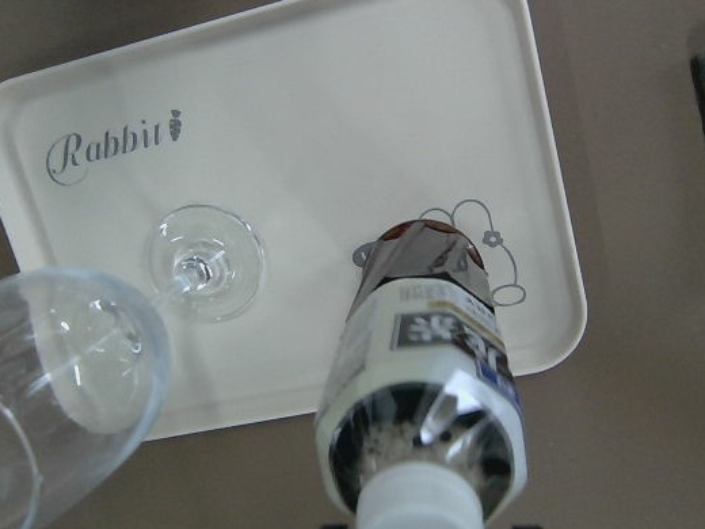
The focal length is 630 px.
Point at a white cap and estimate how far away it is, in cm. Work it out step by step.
Location: (415, 502)
Edge pixels: (358, 502), (479, 502)
Size in the image = 479 - 358 = 121 px
Actual size ≈ 3.0 cm
Depth = focal length × actual size / size in the image = 630 × 3.0 / 121 = 15.6 cm
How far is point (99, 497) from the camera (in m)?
0.406
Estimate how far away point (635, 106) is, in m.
0.319
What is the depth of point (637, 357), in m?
0.346
